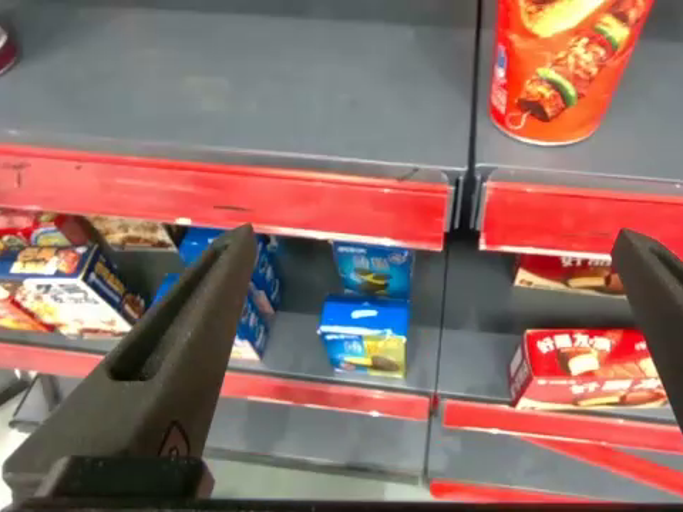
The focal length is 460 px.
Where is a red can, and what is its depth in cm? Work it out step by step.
Pixel: (567, 40)
Endpoints: (493, 72), (622, 72)
Size in the image = 622 − 493 = 129 px
Real size ≈ 6.4 cm
Depth = focal length × real size ÷ size in the image = 460 × 6.4 ÷ 129 = 22.8 cm
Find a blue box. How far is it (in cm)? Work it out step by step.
Pixel: (364, 326)
Endpoints: (318, 331), (406, 339)
Size in the image = √((406 − 318)² + (339 − 331)²) = 88 px
Real size ≈ 9.5 cm
Depth = focal length × real size ÷ size in the image = 460 × 9.5 ÷ 88 = 49.7 cm
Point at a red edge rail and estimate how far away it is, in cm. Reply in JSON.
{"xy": [300, 204], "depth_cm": 26.7}
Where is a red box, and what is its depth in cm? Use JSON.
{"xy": [579, 367], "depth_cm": 48.5}
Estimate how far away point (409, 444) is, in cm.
85.1
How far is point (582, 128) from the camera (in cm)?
25.2
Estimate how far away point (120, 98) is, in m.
0.29
